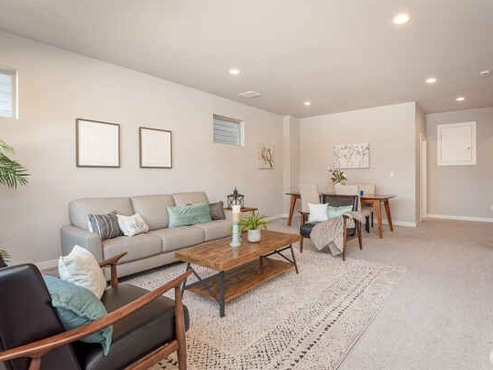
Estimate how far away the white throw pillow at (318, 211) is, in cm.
414.8
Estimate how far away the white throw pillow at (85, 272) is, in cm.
147.4
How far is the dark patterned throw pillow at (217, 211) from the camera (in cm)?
425.8
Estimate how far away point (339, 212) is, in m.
4.113
